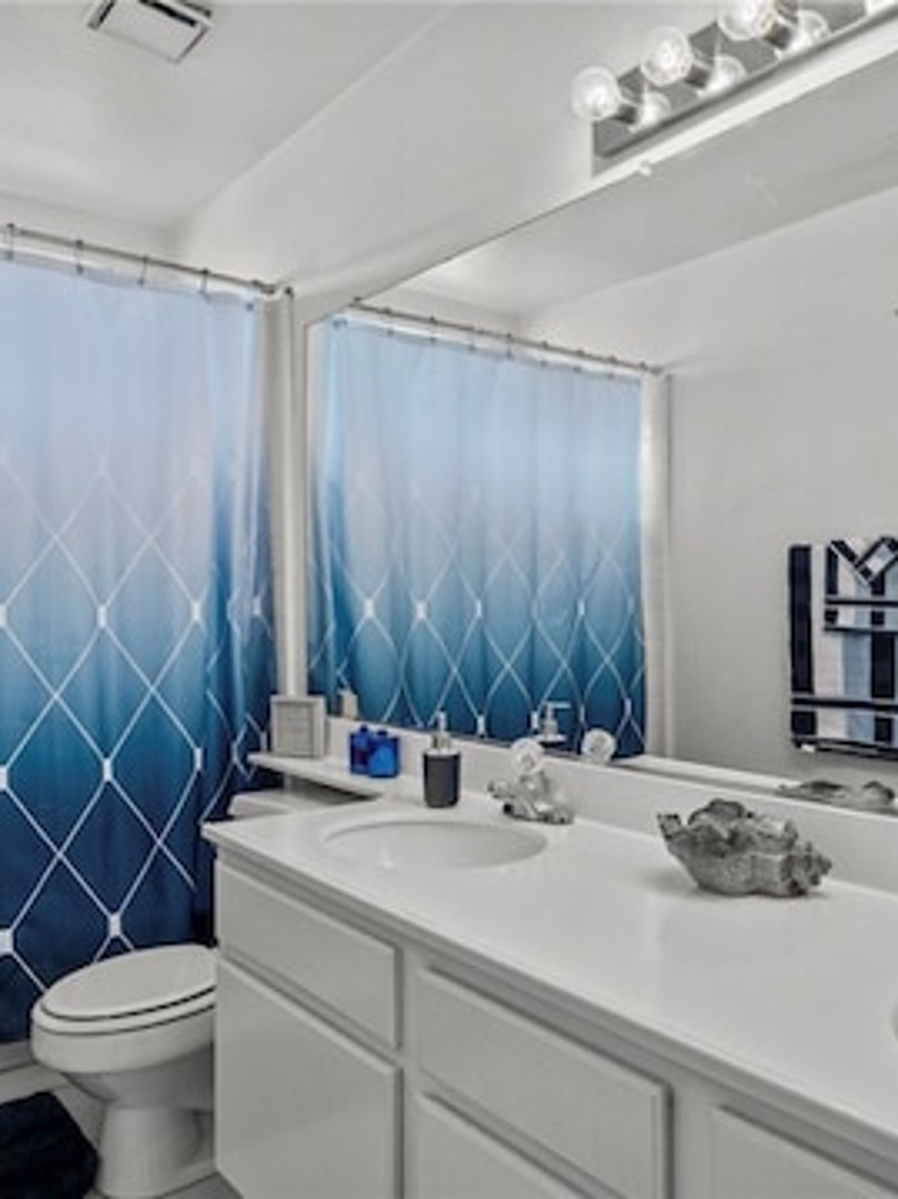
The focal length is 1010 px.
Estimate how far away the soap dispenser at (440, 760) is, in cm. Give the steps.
Edges: (441, 710), (441, 809)
Real span: about 18.6 cm
Span in pixels = 809 - 710 = 99 px
Depth = focal length * real span / span in pixels = 1010 * 18.6 / 99 = 189.8 cm
